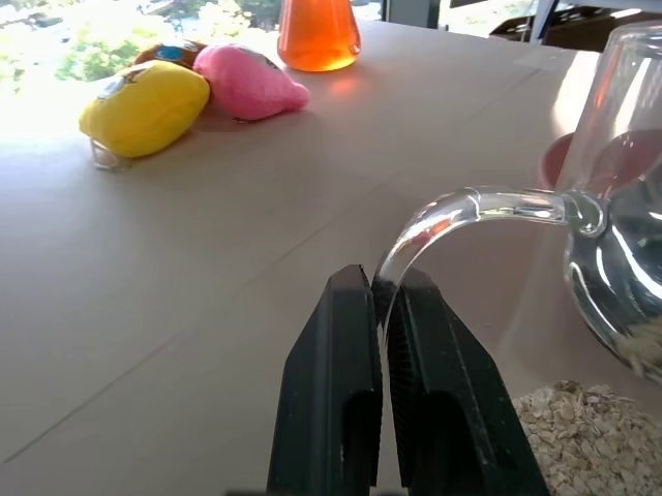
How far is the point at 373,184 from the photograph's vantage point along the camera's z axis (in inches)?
11.34

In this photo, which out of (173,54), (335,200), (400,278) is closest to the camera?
(400,278)

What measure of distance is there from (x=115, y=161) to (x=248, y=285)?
0.642ft

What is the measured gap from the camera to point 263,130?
1.192 feet

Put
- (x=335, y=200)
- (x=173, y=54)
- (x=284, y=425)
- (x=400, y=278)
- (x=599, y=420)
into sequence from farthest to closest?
(x=173, y=54) → (x=335, y=200) → (x=599, y=420) → (x=400, y=278) → (x=284, y=425)

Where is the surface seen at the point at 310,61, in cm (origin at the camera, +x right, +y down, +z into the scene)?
(-2.5, -22.2, 47.6)

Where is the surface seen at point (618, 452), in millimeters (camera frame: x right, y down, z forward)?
(88, 62, 123)

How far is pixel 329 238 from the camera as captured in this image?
244 mm

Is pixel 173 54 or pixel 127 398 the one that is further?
pixel 173 54

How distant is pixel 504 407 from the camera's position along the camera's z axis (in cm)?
6.1

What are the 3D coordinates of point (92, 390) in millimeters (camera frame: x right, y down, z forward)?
(-103, 61, 172)

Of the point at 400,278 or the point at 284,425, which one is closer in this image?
the point at 284,425

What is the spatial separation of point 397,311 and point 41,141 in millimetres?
421

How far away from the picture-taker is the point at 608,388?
0.14 meters

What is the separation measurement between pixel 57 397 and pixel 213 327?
70 mm

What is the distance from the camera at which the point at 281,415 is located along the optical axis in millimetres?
63

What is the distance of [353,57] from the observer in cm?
49.5

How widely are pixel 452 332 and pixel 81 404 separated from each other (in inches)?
6.52

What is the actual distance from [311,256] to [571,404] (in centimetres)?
14.2

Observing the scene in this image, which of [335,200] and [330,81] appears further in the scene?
[330,81]

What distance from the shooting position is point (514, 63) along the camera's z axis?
1.581ft

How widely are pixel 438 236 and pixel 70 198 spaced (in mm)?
305

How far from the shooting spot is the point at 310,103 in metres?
0.41
